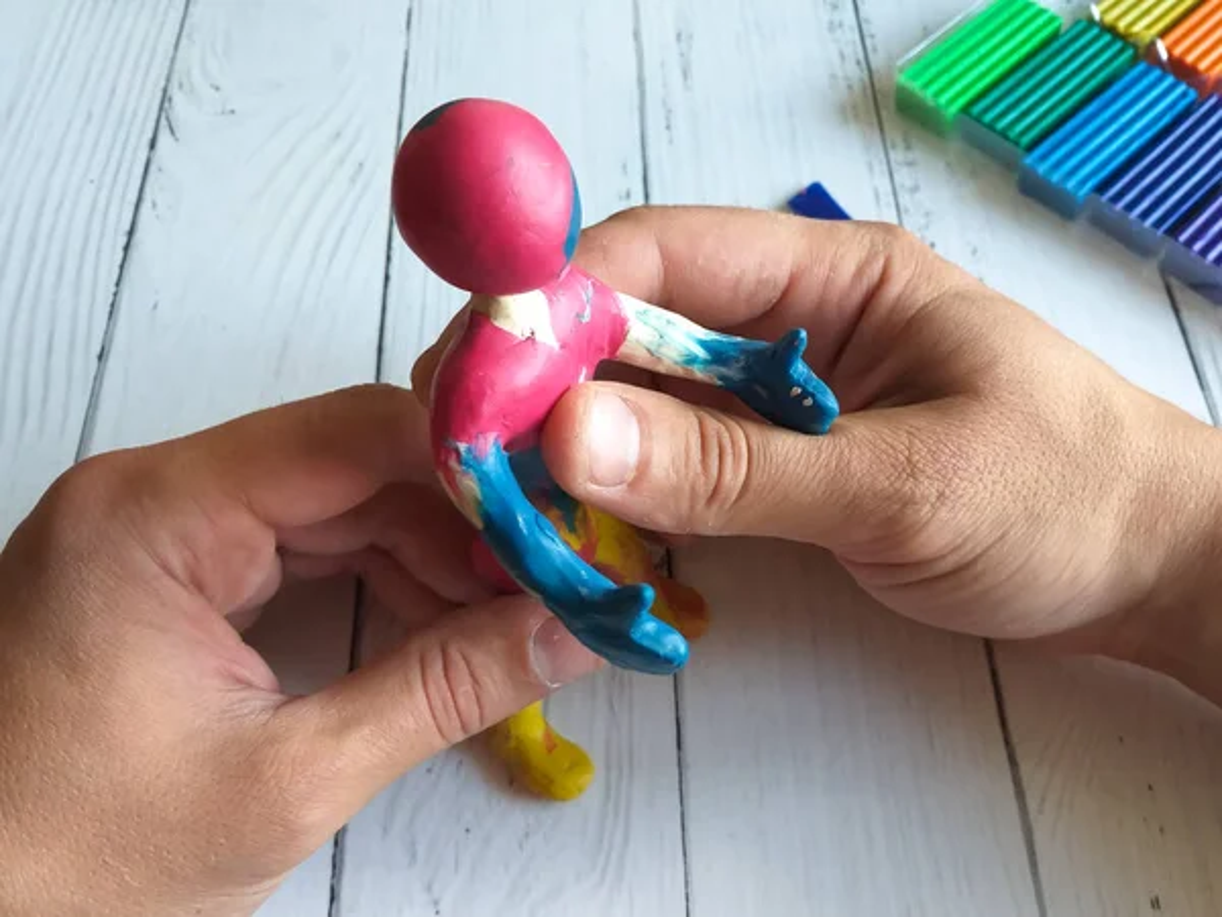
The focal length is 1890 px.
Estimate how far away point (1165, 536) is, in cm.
39.2
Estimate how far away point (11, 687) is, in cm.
35.5
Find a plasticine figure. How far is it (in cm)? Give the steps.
Pixel: (522, 373)
Opposite edges: (473, 98), (589, 771)
Size in the image = √((589 − 473)² + (771 − 98)²) = 683 px
Physical size ≈ 11.5 cm
Distance = focal length × physical size / size in the image = 1890 × 11.5 / 683 = 31.8 cm
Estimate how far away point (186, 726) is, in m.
0.352
